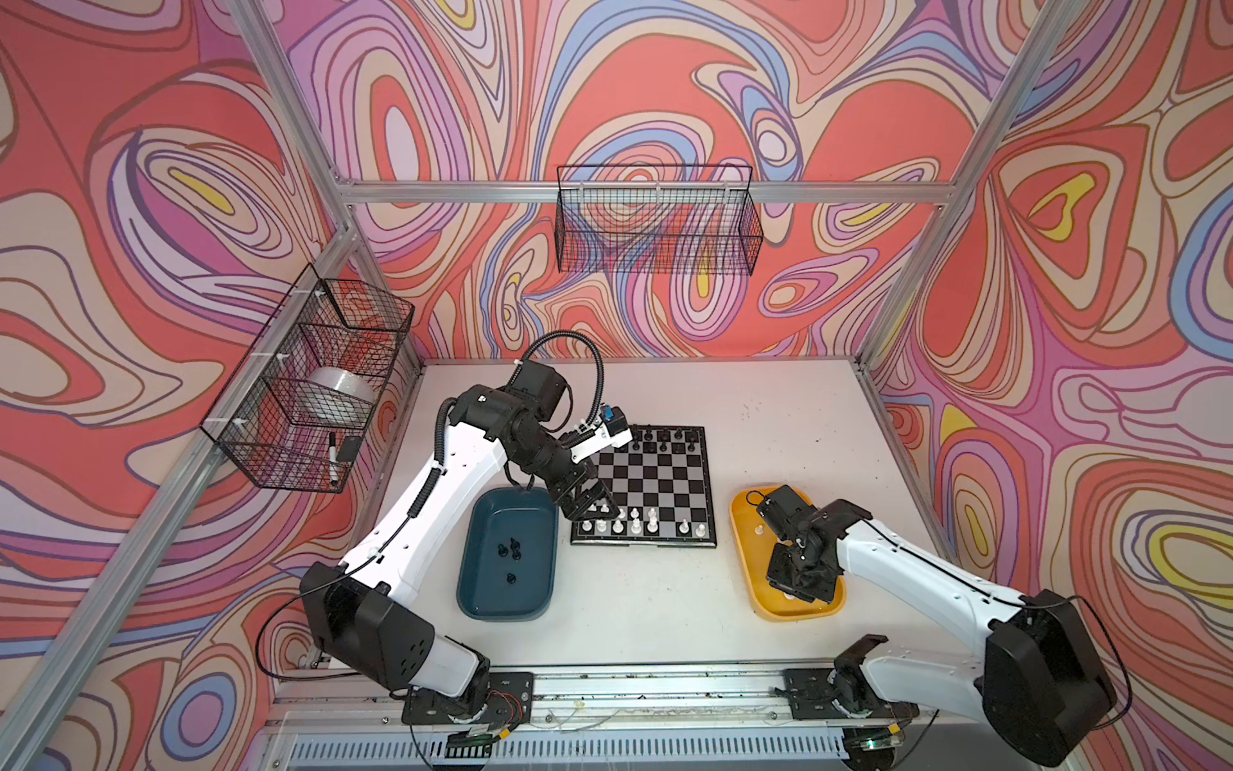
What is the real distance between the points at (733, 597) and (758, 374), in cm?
62.1
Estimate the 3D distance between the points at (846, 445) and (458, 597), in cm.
86.5
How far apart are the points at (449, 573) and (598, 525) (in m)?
0.278
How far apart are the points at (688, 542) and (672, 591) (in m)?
0.096
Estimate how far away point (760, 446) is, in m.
1.067
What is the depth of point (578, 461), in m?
0.638
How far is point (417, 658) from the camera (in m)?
0.461
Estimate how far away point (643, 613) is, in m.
0.836
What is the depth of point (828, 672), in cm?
77.2
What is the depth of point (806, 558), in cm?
64.7
